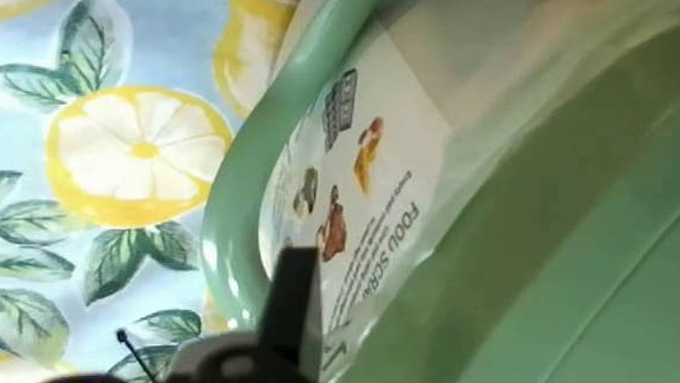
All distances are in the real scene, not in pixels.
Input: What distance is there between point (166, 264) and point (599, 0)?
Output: About 0.274 m.
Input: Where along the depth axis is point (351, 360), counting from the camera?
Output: About 0.208 m.
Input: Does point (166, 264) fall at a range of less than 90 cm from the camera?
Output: Yes.
